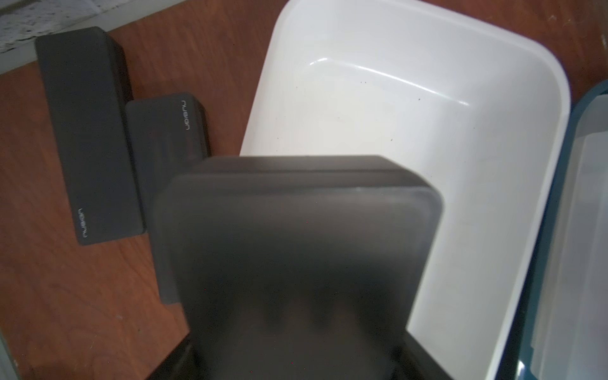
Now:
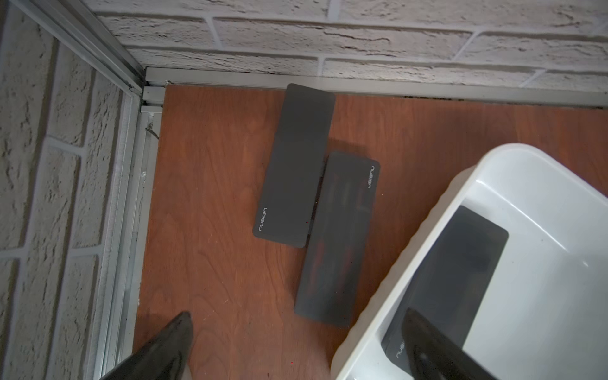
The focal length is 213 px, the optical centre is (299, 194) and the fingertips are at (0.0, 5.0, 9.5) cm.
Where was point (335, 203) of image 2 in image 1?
[160, 165]
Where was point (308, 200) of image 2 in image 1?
[126, 177]
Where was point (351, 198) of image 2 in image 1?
[178, 150]
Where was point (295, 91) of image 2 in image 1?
[48, 47]
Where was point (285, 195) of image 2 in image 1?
[97, 183]
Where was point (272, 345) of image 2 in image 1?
[171, 338]
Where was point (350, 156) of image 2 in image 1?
[149, 102]
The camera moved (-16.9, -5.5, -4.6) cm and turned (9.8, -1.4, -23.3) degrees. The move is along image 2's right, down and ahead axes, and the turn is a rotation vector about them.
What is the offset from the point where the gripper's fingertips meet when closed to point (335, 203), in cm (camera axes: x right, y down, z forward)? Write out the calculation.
Same point in image 1: (160, 165)
Lens distortion: small
Corrected for the turn = (160, 165) rotated by (-9.8, 1.4, 23.3) degrees = (186, 152)
Disparity in x = 186 - 335 = -149 px
Pixels from centre = 186 - 299 = -113 px
Depth = (focal length * move right - pixels from centre * move ahead) / disparity = (213 * (-16.9) - (-113) * (-4.6)) / (-149) = (-3599.7 - 519.8) / (-149) = -4119.5 / (-149) = 27.6 cm
Right of the camera ~ 4.7 cm
Down from the camera ~ 1.0 cm
Offset = (right, down, depth) - fingertips = (4.7, 1.0, 27.6) - (0.0, 5.0, 9.5) = (4.7, -4.0, 18.1) cm
Between the fingers? no
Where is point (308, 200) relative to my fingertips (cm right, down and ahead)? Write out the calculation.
Same point in image 1: (126, 177)
Lens distortion: small
Corrected for the turn = (126, 177) rotated by (-9.8, 1.4, 23.3) degrees = (151, 149)
Disparity in x = 151 - 308 = -157 px
Pixels from centre = 151 - 299 = -148 px
Depth = (focal length * move right - pixels from centre * move ahead) / disparity = (213 * (-16.9) - (-148) * (-4.6)) / (-157) = (-3599.7 - 680.8) / (-157) = -4280.5 / (-157) = 27.3 cm
Right of the camera = (x - centre x) * depth / focal length = (308 - 299) * 27.3 / 213 = 1.2 cm
Down from the camera = (y - centre y) * depth / focal length = (200 - 194) * 27.3 / 213 = 0.8 cm
Offset = (right, down, depth) - fingertips = (1.2, 0.8, 27.3) - (0.0, 5.0, 9.5) = (1.2, -4.2, 17.8) cm
Between the fingers? no
